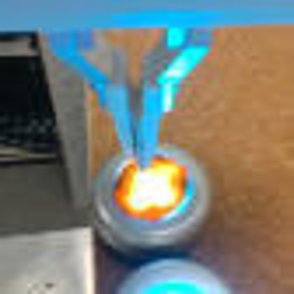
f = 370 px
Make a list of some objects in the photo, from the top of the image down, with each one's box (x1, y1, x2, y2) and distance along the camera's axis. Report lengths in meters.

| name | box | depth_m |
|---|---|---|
| black keyboard | [0, 56, 60, 154] | 1.657 |
| round silver metal container | [94, 144, 210, 259] | 0.186 |
| round silver metal container | [116, 259, 231, 294] | 0.172 |

